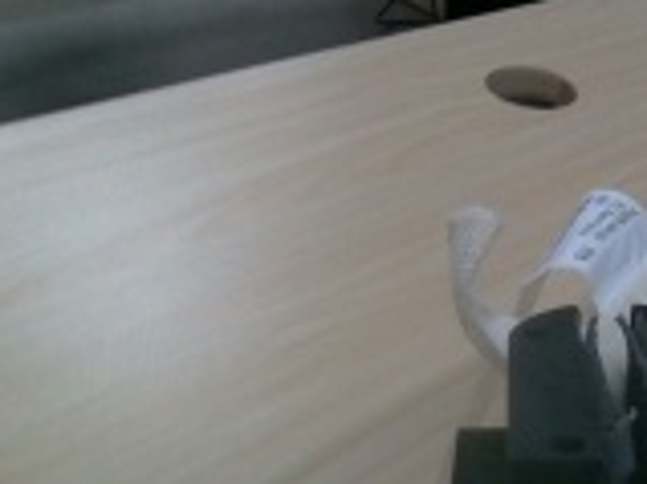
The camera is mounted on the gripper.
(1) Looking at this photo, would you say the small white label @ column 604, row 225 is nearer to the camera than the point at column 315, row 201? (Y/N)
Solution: Y
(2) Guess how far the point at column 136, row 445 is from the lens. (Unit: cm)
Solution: approximately 27.0 centimetres
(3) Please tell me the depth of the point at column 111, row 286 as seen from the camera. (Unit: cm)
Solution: approximately 32.9 centimetres
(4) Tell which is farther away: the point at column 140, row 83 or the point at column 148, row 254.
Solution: the point at column 140, row 83
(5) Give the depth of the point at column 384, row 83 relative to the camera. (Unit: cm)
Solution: approximately 45.9 centimetres
